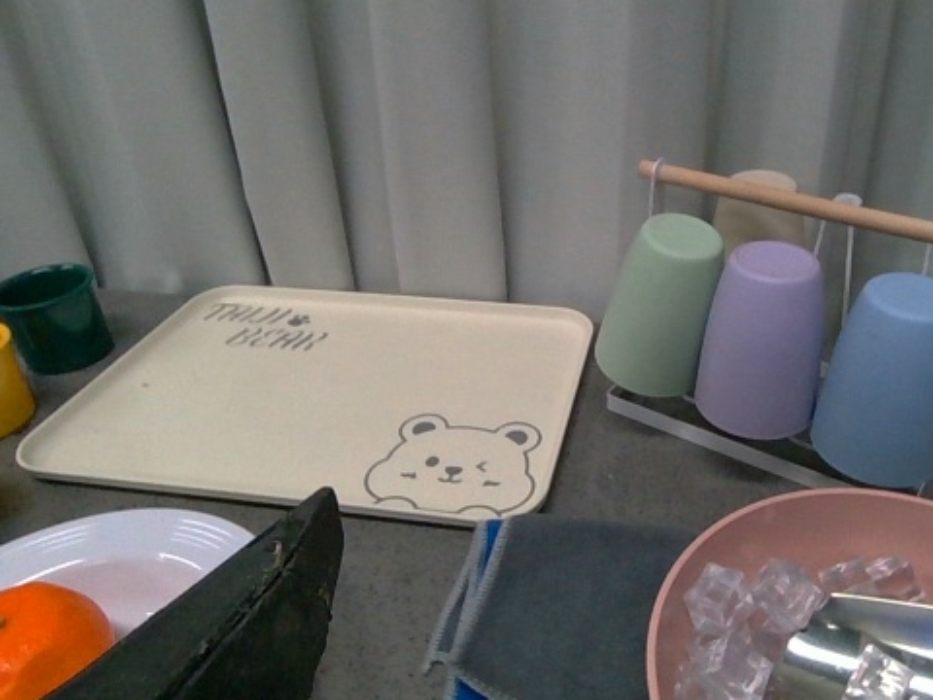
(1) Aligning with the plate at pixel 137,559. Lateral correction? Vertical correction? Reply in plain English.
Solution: Roughly 0.264m left and 0.262m down.
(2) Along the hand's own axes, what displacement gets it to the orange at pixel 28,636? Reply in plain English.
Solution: Approximately 0.263m left, 0.227m down and 0.160m forward.
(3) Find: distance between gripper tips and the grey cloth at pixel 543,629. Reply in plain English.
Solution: About 0.336m.
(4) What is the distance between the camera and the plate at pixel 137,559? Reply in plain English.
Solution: About 0.441m.
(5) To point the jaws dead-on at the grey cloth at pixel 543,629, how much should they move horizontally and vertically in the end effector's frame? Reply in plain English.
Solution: Move 0.028m left and 0.269m down.
